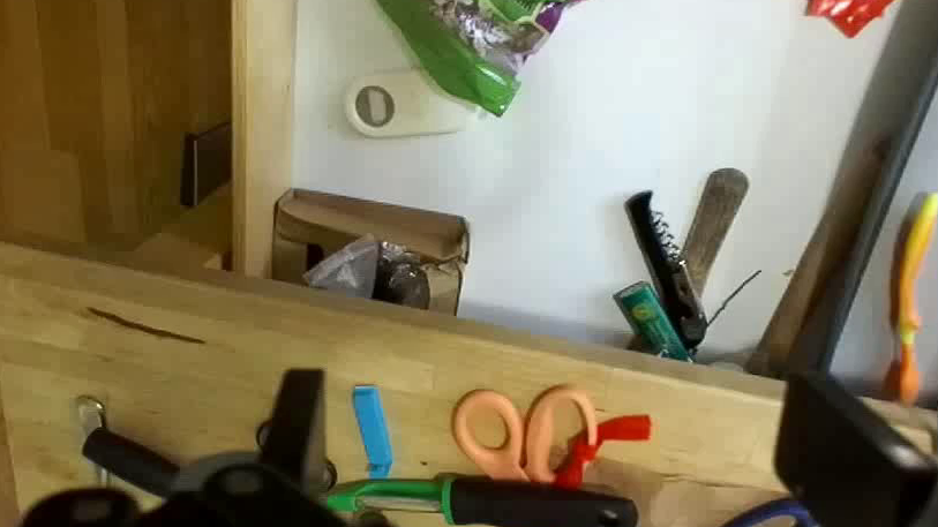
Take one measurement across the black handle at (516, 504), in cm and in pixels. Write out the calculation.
Actual size ~ 11.0 cm
Edge pixels: (450, 499), (637, 514)
Size in pixels = sqrt((637 - 450)**2 + (514 - 499)**2) = 188 px
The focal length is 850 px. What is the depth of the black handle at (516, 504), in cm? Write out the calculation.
Distance from the camera = focal length * actual size / size in pixels = 850 * 11.0 / 188 = 49.7 cm
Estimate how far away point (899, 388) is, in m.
0.651
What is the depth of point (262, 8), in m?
0.588
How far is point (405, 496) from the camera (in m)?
0.542
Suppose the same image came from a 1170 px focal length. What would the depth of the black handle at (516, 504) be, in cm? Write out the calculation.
Distance from the camera = focal length * actual size / size in pixels = 1170 * 11.0 / 188 = 68.5 cm
